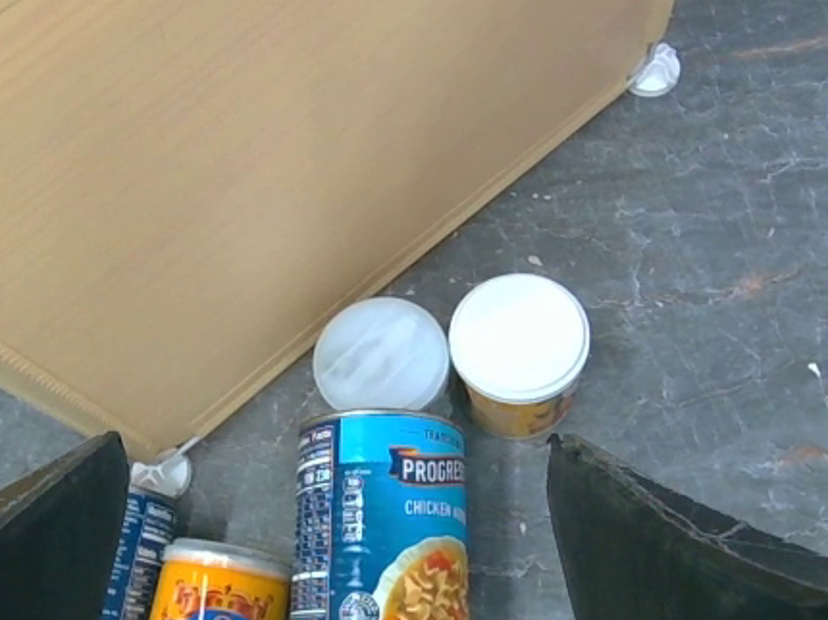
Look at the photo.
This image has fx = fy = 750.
1. Told to pick the object farther right in the photo, which should the robot choose: the white-lidded can at (520, 332) or the blue soup can at (378, 578)?
the white-lidded can
2. If the image were spun a whole turn in its own plane, would the white-lidded can at (520, 332) lie to the left or right of the blue soup can at (378, 578)?
right
3. Looking from the bottom of the picture upward, is the white-lidded can at (520, 332) seen later than the blue soup can at (378, 578)?
yes
